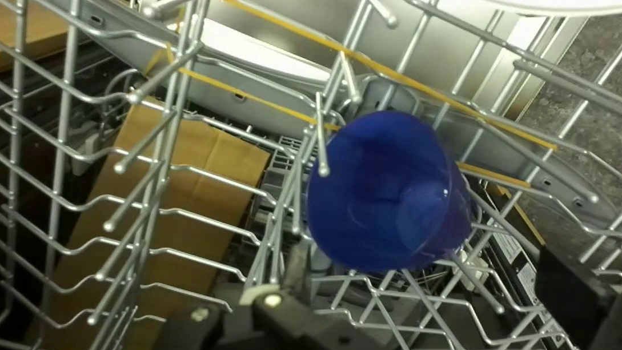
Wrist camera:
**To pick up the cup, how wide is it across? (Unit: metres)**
0.075

